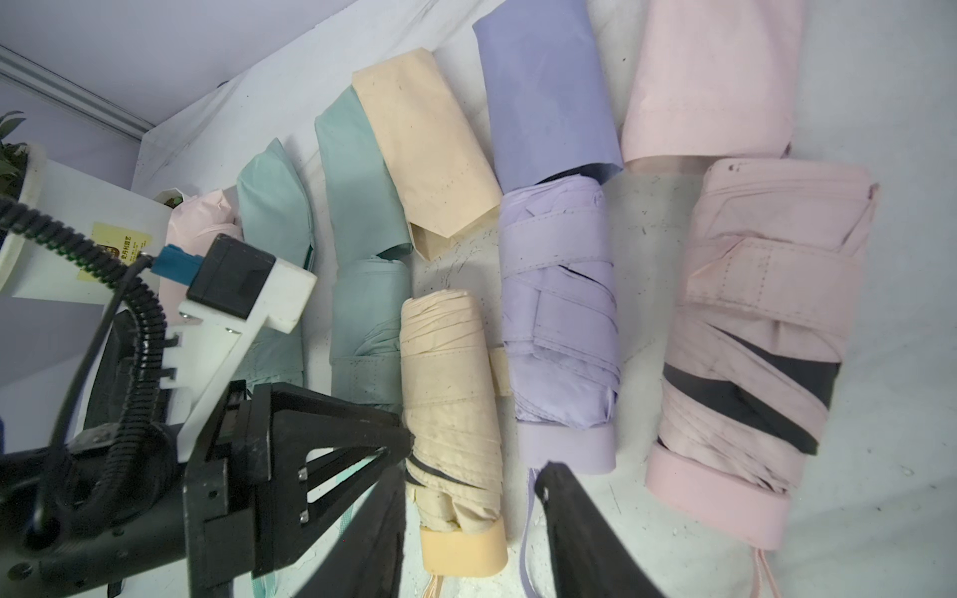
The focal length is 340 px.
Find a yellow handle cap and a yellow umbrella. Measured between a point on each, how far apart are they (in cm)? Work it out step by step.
Yellow handle cap: pixel (463, 548), depth ≈ 19.1 cm
Yellow umbrella: pixel (451, 392), depth ≈ 20.2 cm
Offset in the image plane ≈ 8.0 cm
Depth offset = 20.2 − 19.1 = 1.1 cm
Total distance = √(offset in the image plane² + depth offset²) = √(8.0² + 1.1²) = 8.1 cm
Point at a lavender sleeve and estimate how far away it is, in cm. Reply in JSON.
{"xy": [543, 98], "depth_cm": 22.3}
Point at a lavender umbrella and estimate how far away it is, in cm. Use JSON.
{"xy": [559, 311], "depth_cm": 18.7}
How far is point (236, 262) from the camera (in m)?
0.16
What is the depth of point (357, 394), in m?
0.25
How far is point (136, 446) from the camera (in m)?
0.14
